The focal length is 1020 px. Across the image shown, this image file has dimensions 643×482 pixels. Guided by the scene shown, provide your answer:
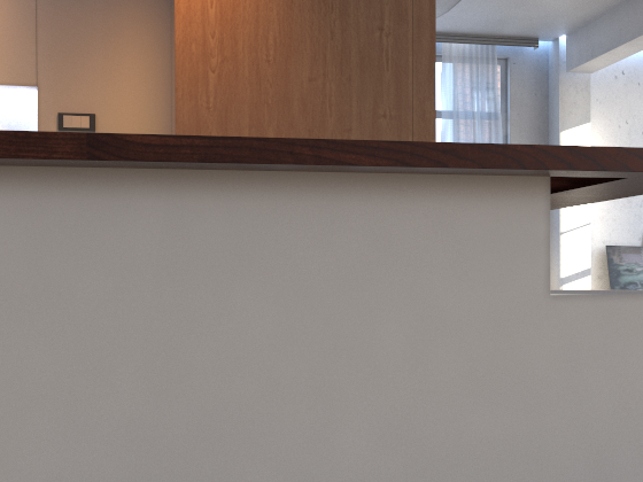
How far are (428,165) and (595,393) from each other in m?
0.63

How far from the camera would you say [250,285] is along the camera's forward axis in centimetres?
202

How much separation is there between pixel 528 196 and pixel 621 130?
13.0m

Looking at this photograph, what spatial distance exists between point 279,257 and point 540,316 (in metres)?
0.57

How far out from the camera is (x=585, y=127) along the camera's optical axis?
13.9m

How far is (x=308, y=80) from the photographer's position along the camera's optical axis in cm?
420

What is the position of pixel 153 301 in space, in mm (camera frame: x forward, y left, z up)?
(1988, 325, -118)

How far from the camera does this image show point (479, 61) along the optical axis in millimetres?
13865

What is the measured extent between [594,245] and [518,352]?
12.7 m

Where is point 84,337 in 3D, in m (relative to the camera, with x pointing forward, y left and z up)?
(1.96, 0.45, -0.19)

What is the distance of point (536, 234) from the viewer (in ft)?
6.97

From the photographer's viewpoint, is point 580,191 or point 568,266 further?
point 568,266

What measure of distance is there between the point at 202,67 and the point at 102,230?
2.25 metres

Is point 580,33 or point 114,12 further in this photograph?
point 580,33

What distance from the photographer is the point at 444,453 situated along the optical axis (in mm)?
2075

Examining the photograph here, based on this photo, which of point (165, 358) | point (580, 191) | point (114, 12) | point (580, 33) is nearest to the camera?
point (165, 358)

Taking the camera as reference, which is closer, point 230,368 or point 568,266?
point 230,368

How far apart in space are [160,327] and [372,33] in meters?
2.54

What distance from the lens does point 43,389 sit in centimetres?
195

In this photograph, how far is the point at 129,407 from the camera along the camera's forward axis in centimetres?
197

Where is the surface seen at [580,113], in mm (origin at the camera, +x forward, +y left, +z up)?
(13926, -3568, 1764)

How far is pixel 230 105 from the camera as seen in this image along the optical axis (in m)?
4.14

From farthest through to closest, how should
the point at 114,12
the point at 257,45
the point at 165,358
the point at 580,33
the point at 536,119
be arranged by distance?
the point at 536,119
the point at 580,33
the point at 114,12
the point at 257,45
the point at 165,358
